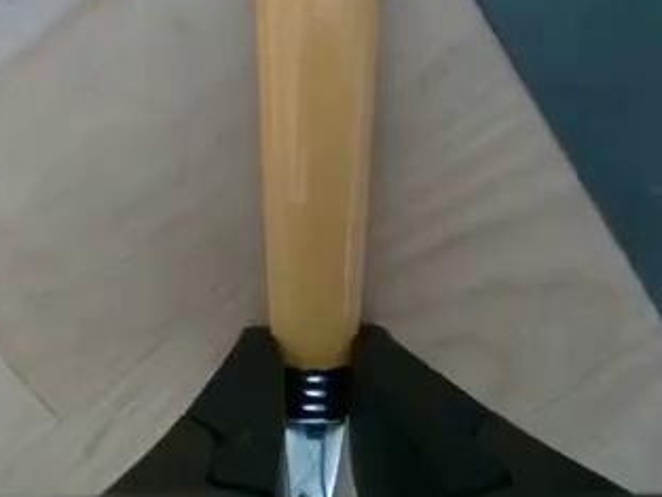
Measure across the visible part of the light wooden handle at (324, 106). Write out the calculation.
True size: about 1.6 cm
Edge pixels: (261, 106), (371, 106)
Size in pixels = 371 - 261 = 110 px
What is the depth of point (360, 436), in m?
0.09
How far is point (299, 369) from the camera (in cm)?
10.5
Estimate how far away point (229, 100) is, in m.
0.10
